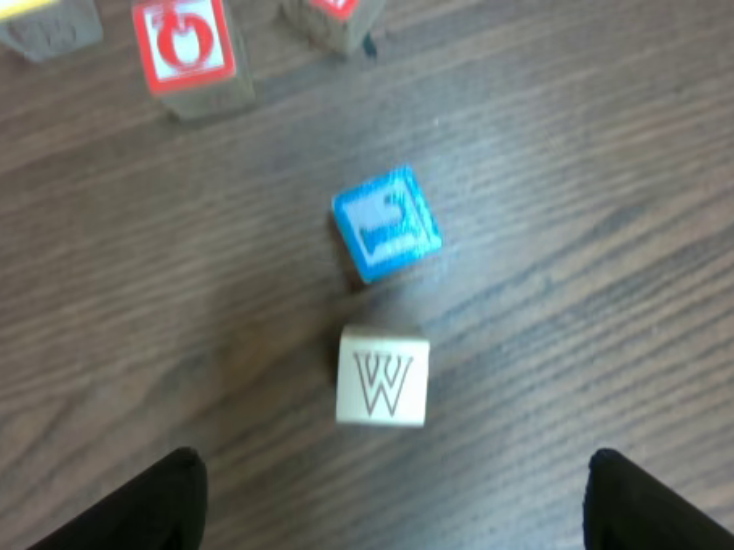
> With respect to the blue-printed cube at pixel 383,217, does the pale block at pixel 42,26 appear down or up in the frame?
up
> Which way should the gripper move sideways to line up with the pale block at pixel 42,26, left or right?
left
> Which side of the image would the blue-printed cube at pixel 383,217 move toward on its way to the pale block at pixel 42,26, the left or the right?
left
